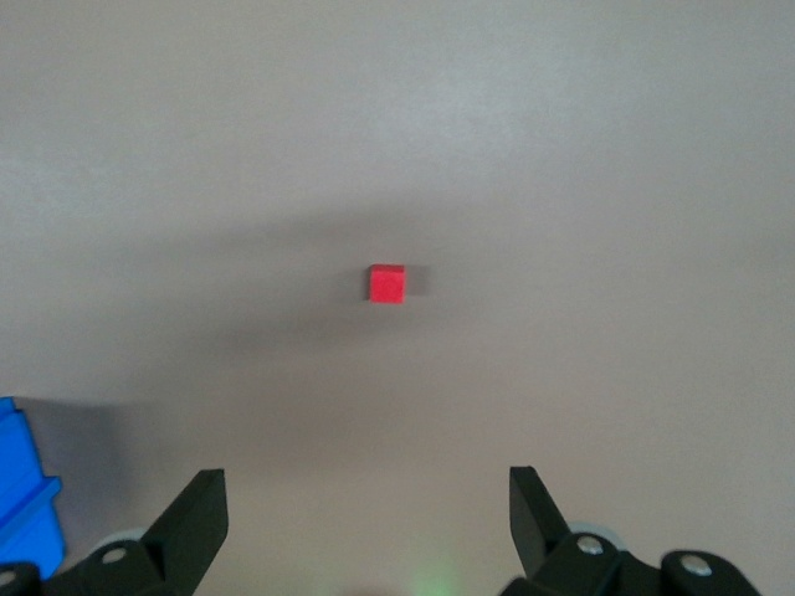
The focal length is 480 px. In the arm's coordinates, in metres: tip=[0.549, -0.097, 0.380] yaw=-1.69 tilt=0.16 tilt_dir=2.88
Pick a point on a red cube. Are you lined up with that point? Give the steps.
Red cube: at (388, 278)
Where the gripper would land: (394, 260)
Offset right in the picture ≈ -0.006 m
Offset up in the picture ≈ -0.014 m
Picture right, in the arm's axes = (cos(yaw), sin(yaw)) = (cos(-1.69), sin(-1.69)) = (-0.119, -0.993)
Picture up, in the arm's axes = (-sin(yaw), cos(yaw)) = (0.993, -0.119)
Move = offset right * picture right + offset up * picture up = -0.006 * (-0.119, -0.993) + (-0.014) * (0.993, -0.119) = (-0.013, 0.008) m
New position = tip + move = (0.549, -0.097) + (-0.013, 0.008) = (0.536, -0.089) m
Distance to move = sqrt((-0.013)^2 + 0.008^2) = 0.015 m
Lined up (within 0.02 m)? 0.015 < 0.02, so yes
